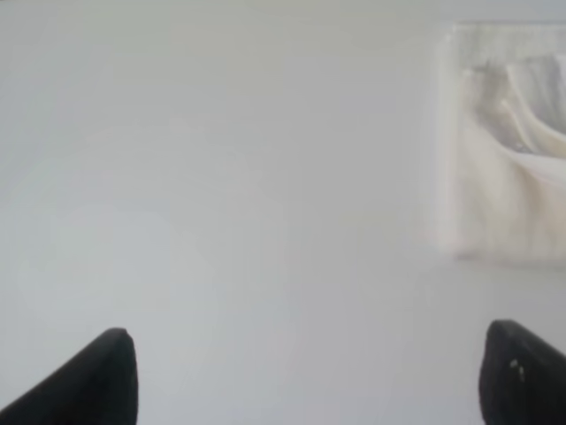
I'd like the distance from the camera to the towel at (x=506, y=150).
~0.384 m
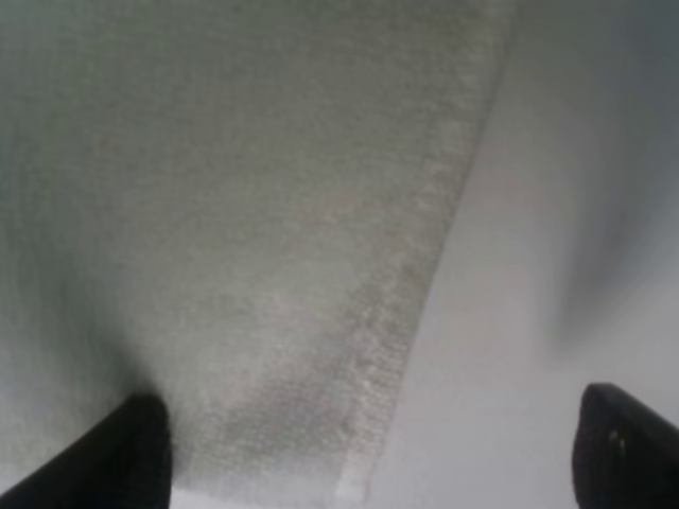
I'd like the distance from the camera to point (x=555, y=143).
~0.111 m
